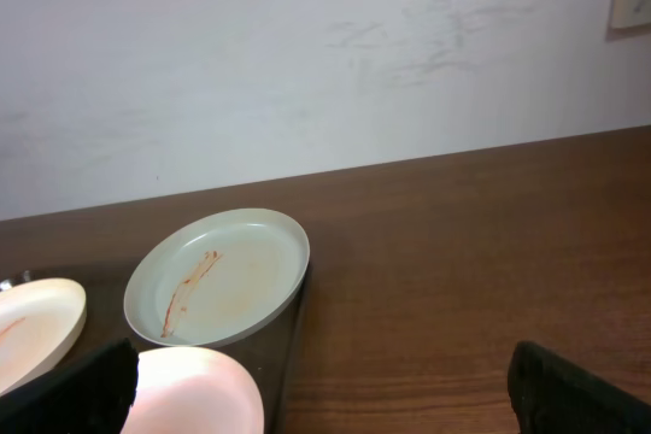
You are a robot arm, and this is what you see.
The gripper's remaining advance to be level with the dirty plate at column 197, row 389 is 14.3 centimetres.
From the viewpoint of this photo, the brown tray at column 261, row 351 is 32.3 centimetres away.
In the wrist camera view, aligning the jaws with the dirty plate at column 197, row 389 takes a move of 9.6 centimetres to the left and 17.4 centimetres down.
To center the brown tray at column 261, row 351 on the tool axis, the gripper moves 5.1 centimetres to the left and 16.5 centimetres down.
